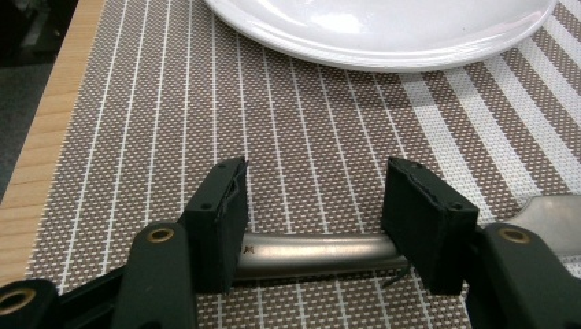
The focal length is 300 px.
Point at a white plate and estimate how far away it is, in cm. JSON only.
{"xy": [388, 36], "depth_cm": 15.5}
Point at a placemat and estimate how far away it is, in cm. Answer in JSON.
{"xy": [196, 99], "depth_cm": 13.7}
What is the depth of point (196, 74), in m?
0.146
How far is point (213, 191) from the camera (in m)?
0.075
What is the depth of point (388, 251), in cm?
9.7
